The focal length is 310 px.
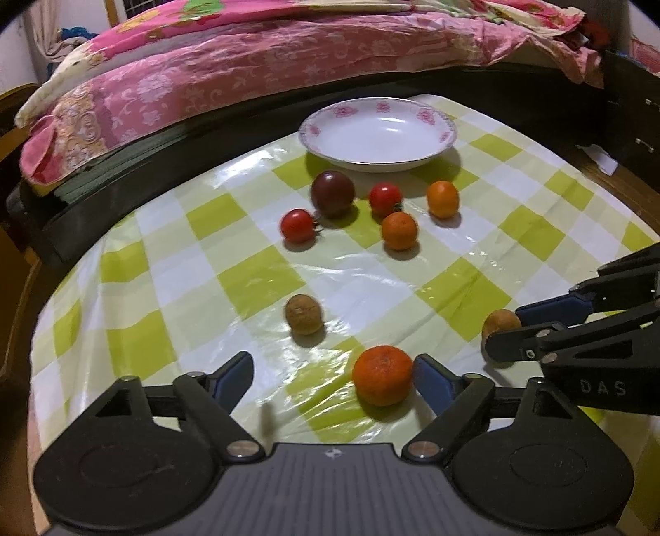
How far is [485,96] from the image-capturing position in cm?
50.0

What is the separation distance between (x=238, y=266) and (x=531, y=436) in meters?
0.235

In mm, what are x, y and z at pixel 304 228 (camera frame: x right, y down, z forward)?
(-23, -46, 249)

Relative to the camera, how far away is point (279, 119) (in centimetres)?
35.9

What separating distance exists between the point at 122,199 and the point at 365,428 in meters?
0.374

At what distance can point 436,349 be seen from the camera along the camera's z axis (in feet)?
0.611

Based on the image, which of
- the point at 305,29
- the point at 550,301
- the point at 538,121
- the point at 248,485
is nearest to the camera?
the point at 248,485

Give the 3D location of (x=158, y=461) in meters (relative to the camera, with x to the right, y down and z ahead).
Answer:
(-0.036, 0.037, 0.049)

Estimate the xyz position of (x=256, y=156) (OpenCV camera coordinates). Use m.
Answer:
(-0.094, -0.159, 0.350)

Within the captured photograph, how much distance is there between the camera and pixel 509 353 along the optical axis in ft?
0.469

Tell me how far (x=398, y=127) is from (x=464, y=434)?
382 mm

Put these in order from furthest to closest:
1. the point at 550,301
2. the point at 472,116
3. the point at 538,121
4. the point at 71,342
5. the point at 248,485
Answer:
1. the point at 538,121
2. the point at 472,116
3. the point at 71,342
4. the point at 550,301
5. the point at 248,485

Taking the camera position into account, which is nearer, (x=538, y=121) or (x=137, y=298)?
(x=137, y=298)

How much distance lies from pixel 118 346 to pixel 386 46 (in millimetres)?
507

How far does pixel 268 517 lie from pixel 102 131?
414 millimetres

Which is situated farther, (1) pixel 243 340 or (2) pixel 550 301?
(1) pixel 243 340

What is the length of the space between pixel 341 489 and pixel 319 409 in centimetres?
12.5

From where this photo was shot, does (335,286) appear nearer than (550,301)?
No

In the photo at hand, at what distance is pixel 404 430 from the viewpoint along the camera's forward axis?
6.14 inches

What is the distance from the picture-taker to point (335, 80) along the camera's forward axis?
36.4 cm

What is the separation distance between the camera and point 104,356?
184 millimetres

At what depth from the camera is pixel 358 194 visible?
0.293m

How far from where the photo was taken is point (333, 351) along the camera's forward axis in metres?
0.193
